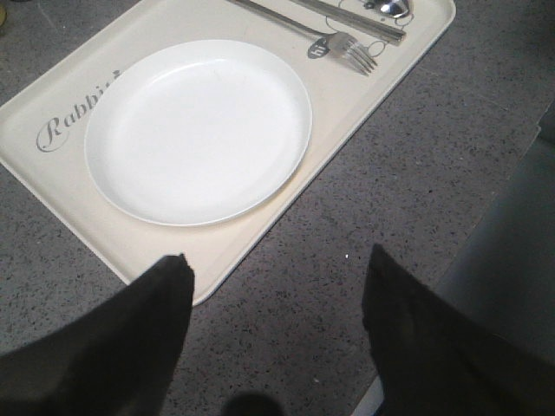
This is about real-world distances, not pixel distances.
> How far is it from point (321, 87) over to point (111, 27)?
I get 22.1 cm.
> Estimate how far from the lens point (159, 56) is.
Roughly 38.6 cm from the viewpoint.
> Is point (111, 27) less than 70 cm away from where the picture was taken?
Yes
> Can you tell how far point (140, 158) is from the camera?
The camera is 35.3 cm from point (140, 158).
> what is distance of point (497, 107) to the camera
It's 34.9 cm away.
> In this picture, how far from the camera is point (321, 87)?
Somewhere near 37.5 cm.
